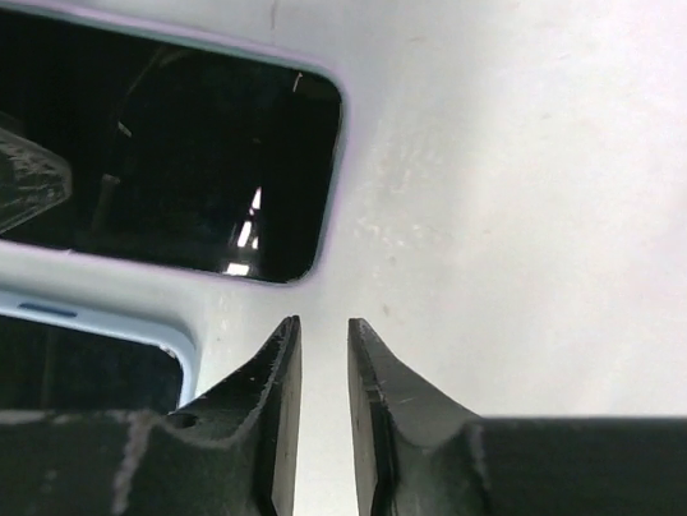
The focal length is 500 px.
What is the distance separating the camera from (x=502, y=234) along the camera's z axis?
0.612ft

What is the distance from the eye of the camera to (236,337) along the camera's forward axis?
0.623ft

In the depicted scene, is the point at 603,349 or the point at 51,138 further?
the point at 603,349

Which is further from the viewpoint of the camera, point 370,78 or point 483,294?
point 483,294

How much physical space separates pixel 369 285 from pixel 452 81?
0.077m

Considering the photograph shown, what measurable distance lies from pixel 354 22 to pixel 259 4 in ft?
0.099

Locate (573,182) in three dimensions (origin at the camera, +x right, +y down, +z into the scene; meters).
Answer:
(0.083, -0.027, 0.183)

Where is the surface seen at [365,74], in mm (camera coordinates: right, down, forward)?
(7, -60, 166)

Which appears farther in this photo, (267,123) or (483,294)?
(483,294)

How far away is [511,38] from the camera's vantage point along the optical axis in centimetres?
16.6

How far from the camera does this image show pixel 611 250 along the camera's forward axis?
0.192 metres

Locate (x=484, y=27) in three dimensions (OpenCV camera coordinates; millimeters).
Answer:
(46, -75, 164)

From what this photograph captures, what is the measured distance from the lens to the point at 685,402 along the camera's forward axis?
0.217 metres

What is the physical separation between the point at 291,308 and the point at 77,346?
0.078 m

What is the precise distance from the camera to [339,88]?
0.516 feet

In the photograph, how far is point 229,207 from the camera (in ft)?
0.548

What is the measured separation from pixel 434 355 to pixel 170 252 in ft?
0.356

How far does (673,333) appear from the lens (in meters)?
0.206

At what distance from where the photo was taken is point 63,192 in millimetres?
142

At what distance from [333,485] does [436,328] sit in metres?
0.085

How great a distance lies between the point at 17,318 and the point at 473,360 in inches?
6.68
